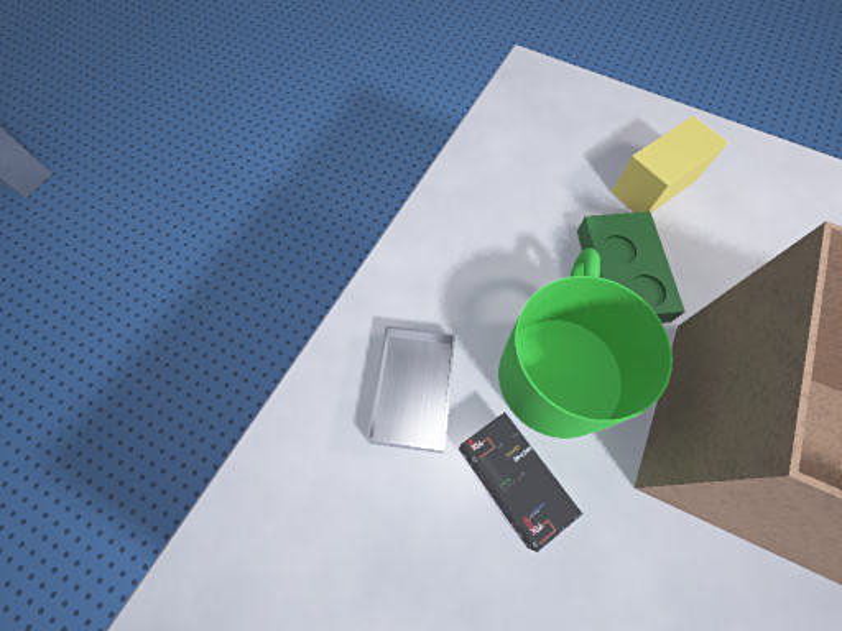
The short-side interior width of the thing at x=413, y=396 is 5 centimeters.
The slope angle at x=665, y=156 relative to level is 0 deg.
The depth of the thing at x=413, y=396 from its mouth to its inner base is 2 centimeters.
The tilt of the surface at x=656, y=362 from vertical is 0 deg.
